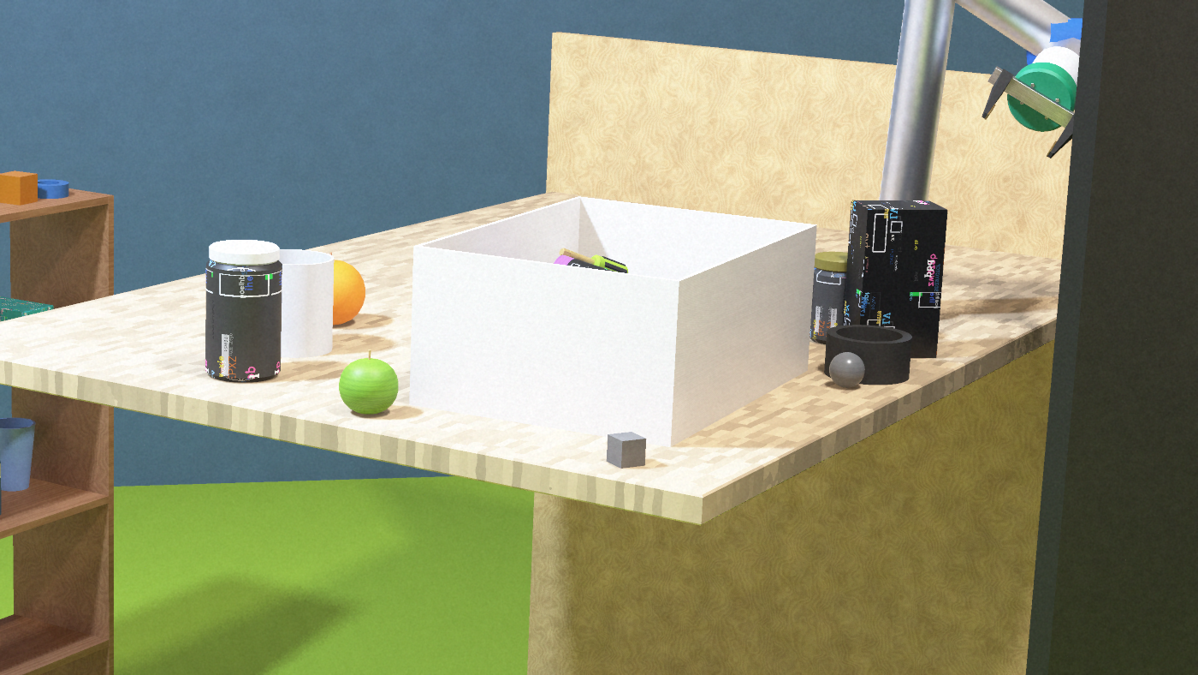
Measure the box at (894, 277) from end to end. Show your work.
Real size ~ 15.0 cm
Opposite edges: (891, 327), (899, 200)
Size in pixels = sqrt((899 - 891)**2 + (327 - 200)**2) = 127 px
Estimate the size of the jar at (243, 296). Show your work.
Real size ~ 15.3 cm
Opposite edges: (243, 240), (243, 382)
Size in pixels = 382 - 240 = 142 px
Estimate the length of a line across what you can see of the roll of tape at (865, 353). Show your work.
Real size ~ 9.4 cm
Opposite edges: (826, 351), (909, 357)
Size in pixels = sqrt((909 - 826)**2 + (357 - 351)**2) = 83 px
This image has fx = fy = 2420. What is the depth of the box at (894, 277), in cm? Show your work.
Distance from the camera = focal length * real size / size in pixels = 2420 * 15.0 / 127 = 285.8 cm
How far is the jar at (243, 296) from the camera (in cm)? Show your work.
Distance from the camera = focal length * real size / size in pixels = 2420 * 15.3 / 142 = 260.7 cm
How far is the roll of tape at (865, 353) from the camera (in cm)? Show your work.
Distance from the camera = focal length * real size / size in pixels = 2420 * 9.4 / 83 = 274.1 cm
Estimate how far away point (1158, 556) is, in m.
2.391
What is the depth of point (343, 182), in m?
5.314
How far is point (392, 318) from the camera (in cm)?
296.3
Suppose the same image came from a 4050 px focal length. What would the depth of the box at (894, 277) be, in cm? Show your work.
Distance from the camera = focal length * real size / size in pixels = 4050 * 15.0 / 127 = 478.3 cm
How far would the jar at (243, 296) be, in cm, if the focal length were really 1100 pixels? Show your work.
Distance from the camera = focal length * real size / size in pixels = 1100 * 15.3 / 142 = 118.5 cm
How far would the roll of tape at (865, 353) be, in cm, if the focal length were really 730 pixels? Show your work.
Distance from the camera = focal length * real size / size in pixels = 730 * 9.4 / 83 = 82.7 cm
